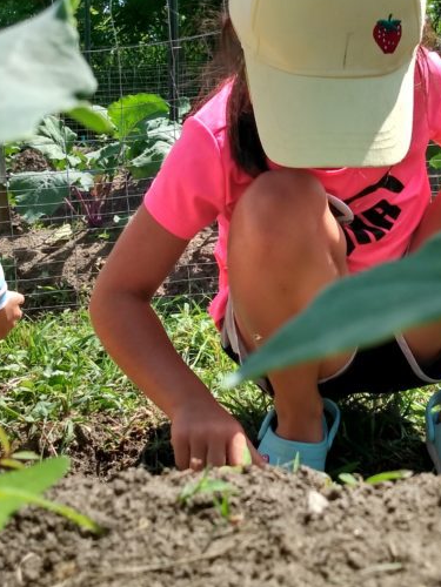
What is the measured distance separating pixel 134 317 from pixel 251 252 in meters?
0.25

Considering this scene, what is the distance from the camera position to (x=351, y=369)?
191 cm

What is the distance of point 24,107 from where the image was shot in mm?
396

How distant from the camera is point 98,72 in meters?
6.54

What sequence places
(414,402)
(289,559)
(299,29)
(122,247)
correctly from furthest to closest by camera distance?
1. (414,402)
2. (122,247)
3. (299,29)
4. (289,559)

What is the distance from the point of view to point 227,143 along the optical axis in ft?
5.90

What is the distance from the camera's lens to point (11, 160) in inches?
201

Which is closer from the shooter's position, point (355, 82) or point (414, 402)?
point (355, 82)

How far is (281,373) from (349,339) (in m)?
1.35

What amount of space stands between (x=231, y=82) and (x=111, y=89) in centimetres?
540

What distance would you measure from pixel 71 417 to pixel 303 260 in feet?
2.35

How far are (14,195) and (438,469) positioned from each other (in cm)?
270

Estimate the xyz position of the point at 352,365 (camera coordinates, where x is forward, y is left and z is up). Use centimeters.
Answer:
(191, -26, -14)

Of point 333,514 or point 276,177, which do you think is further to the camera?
point 276,177

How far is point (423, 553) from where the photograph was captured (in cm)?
84

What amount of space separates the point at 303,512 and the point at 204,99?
1.59 m

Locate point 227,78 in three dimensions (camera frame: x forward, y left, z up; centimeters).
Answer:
(207, -1, 47)

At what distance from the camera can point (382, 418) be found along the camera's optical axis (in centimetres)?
202

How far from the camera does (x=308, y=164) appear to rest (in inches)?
61.0

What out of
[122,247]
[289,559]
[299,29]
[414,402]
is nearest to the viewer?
[289,559]

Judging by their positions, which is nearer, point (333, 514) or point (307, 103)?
point (333, 514)

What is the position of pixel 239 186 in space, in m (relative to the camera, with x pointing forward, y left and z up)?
(1.83, -0.04, 0.21)

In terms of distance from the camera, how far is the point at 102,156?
426 cm
